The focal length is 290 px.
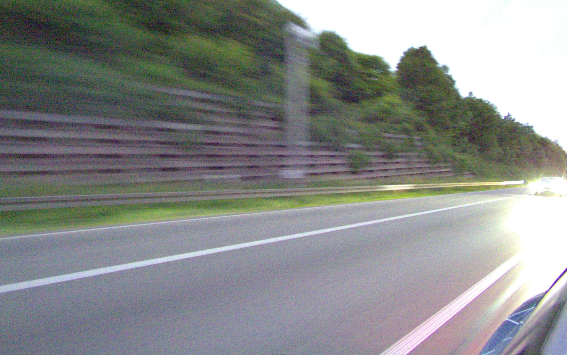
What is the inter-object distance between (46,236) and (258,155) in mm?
11720

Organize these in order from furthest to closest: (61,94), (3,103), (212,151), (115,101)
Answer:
(212,151), (115,101), (61,94), (3,103)

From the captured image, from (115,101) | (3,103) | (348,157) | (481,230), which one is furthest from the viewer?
(348,157)

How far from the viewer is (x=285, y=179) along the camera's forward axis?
17572 millimetres

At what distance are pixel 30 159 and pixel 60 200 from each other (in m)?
4.43

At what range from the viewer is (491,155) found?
62.8 metres

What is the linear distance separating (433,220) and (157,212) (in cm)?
875

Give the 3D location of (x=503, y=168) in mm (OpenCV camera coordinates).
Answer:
(42920, -1021, 56245)

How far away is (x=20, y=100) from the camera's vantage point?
419 inches

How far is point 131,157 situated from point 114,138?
1.03 m

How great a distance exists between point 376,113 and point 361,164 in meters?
7.51

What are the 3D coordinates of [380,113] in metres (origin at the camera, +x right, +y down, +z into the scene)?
(9.83, -5.72, 28.71)

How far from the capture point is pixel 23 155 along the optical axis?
34.8 ft

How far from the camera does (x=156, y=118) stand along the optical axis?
13.6 meters

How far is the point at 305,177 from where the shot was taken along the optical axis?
18.9m

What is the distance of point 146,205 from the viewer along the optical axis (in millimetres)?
10308

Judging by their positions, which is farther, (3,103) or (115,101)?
(115,101)

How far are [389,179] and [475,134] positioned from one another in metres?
48.2

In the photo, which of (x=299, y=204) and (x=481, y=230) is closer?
(x=481, y=230)

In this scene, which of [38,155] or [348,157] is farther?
[348,157]

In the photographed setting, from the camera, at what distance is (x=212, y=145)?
50.9 feet

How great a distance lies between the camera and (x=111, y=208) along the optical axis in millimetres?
9061

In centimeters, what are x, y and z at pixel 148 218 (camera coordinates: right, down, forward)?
(-398, 128, 888)
